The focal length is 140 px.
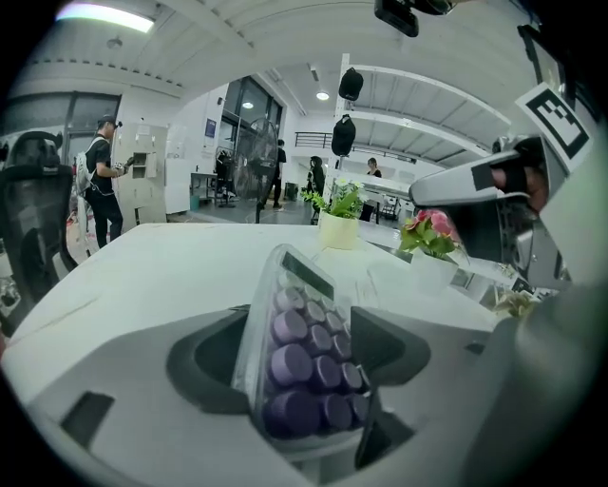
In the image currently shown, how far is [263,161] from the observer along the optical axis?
42.37 inches

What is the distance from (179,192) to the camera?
2.06 metres

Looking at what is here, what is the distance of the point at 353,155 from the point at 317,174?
546.0cm

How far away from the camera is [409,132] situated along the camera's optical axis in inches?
27.28

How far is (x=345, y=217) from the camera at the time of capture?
356 millimetres

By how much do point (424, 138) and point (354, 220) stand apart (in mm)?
1036

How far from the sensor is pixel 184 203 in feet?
7.30

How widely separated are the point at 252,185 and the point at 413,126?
4.210 feet

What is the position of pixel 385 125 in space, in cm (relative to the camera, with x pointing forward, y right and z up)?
(70.3, 51.5, 75.5)

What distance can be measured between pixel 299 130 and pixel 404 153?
7.30m

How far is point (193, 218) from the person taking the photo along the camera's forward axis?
217.0 centimetres

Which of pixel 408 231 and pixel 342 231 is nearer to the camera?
pixel 408 231

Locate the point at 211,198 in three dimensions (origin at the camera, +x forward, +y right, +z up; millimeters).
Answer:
(3144, -2354, 1094)

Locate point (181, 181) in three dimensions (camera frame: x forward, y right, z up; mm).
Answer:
(2049, -2277, 1122)

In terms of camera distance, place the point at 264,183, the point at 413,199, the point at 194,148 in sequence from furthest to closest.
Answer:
the point at 194,148, the point at 264,183, the point at 413,199

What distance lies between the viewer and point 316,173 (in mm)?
1982

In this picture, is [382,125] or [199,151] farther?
[199,151]

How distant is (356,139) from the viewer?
1108mm

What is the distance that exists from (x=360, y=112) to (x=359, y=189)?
79.9cm

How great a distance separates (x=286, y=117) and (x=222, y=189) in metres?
4.76

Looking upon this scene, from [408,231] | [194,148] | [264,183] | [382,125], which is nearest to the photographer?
[408,231]

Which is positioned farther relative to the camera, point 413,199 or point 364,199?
point 364,199

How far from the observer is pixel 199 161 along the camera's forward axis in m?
2.54
